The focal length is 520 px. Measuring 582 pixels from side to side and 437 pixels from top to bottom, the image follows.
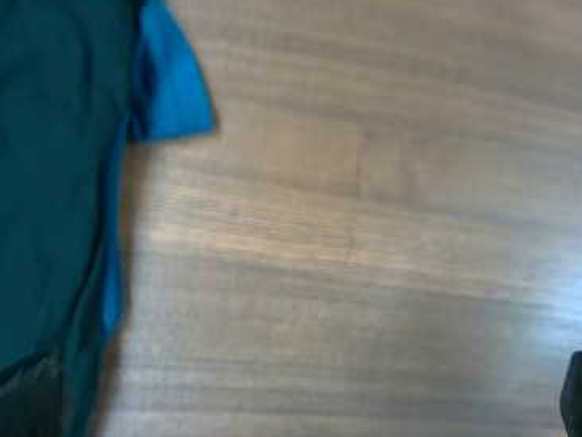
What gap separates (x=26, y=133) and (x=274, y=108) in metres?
0.14

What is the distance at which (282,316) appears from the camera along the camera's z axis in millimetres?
309

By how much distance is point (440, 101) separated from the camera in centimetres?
36.3

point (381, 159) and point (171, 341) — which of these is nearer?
point (171, 341)

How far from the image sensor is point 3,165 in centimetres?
26.0

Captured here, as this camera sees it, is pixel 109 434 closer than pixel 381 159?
Yes

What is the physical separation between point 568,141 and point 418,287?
173mm

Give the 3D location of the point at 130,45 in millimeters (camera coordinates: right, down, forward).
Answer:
(-87, -94, 282)

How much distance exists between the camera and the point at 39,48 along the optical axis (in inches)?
10.56

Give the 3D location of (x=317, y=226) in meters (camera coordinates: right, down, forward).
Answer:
(0.017, 0.005, 0.325)

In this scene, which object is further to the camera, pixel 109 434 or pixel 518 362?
pixel 518 362

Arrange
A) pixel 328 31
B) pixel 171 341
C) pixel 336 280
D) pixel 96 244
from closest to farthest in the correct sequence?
pixel 96 244, pixel 171 341, pixel 336 280, pixel 328 31

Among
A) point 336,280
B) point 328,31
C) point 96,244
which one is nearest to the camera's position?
point 96,244

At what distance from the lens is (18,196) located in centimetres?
25.9

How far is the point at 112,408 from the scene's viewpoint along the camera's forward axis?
0.28 m

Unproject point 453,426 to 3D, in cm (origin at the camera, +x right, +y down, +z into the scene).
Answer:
(10.0, 12.7, 31.7)

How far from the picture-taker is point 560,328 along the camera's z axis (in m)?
0.35

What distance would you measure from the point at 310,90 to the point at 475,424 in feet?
0.78

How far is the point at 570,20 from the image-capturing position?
40.6 cm

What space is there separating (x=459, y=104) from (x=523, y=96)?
0.06m

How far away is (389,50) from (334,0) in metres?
0.05

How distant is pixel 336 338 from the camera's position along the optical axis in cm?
31.3

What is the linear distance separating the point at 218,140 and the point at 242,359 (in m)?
0.13
